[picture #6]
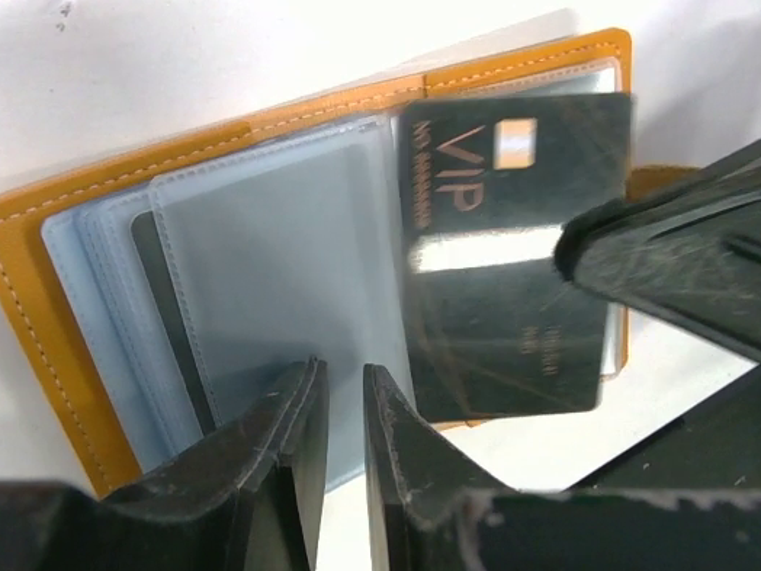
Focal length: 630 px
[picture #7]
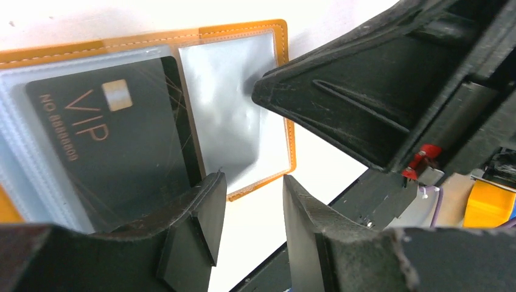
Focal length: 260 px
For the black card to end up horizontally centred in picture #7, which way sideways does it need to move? Right.
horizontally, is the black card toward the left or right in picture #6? Right.
